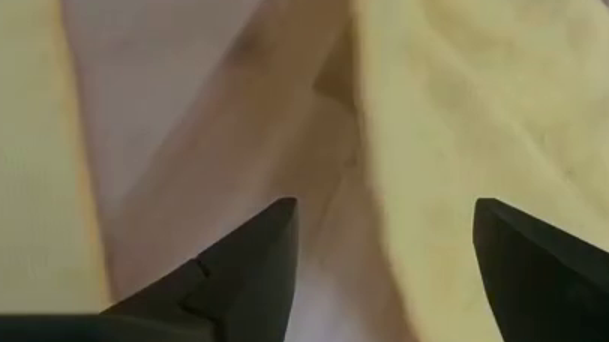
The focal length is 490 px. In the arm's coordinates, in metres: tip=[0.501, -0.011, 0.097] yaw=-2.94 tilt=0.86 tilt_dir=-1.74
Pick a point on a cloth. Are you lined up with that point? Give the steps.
Cloth: pixel (527, 113)
Spot straight below the gripper: (266, 277)
Error right in the image ≈ 0.141 m
Error up in the image ≈ 0.097 m
Image right, in the arm's axes = (cos(yaw), sin(yaw)) = (cos(-2.94), sin(-2.94)) = (-0.980, -0.200)
Image up, in the arm's axes = (-sin(yaw), cos(yaw)) = (0.200, -0.980)
Move = error right × image right + error up × image up = 0.141 × (-0.980, -0.200) + 0.097 × (0.200, -0.980) = (-0.119, -0.123) m
New position = tip + move = (0.501, -0.011) + (-0.119, -0.123) = (0.382, -0.134) m
Length of the move = √((-0.119)² + (-0.123)²) = 0.171 m
Lined up (within 0.02 m)? 0.171 ≥ 0.02, so no
